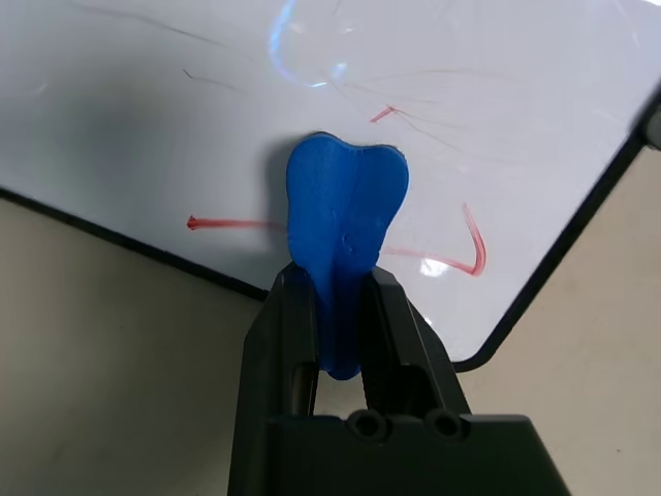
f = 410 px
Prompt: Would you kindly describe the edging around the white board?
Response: It has a thin black border with a rounded corner.

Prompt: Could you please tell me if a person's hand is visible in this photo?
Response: No, there isn't one.

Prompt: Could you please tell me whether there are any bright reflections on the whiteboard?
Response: Yes, there are bright, glare-like reflections on its glossy surface.

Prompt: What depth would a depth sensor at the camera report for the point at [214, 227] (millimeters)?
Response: Roughly 145 millimeters.

